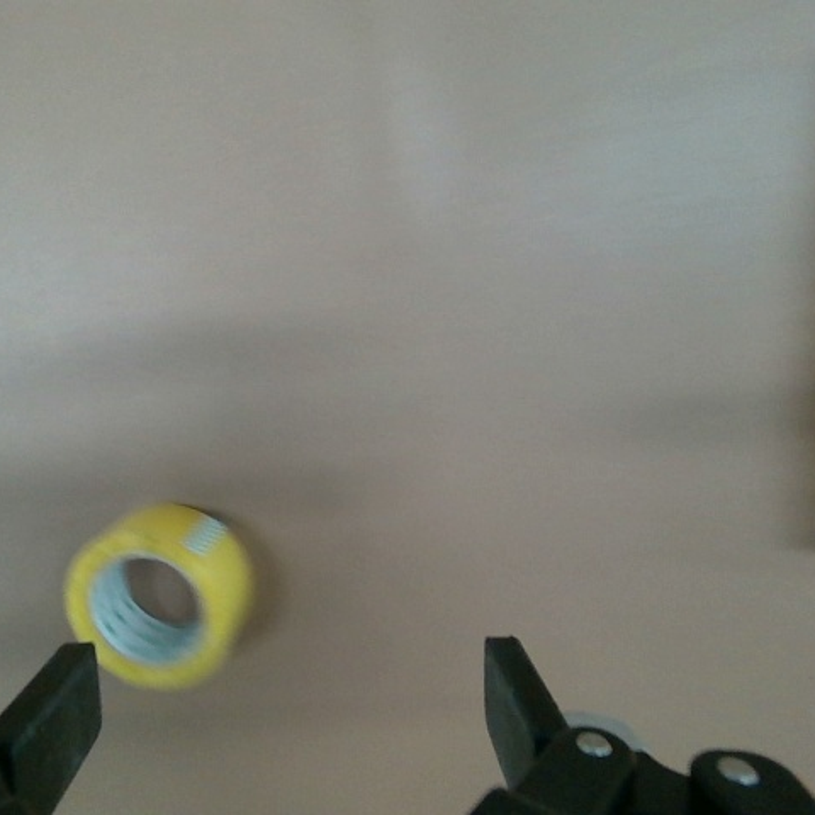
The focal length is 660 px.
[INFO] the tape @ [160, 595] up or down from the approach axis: Down.
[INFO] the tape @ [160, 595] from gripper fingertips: 29 centimetres.
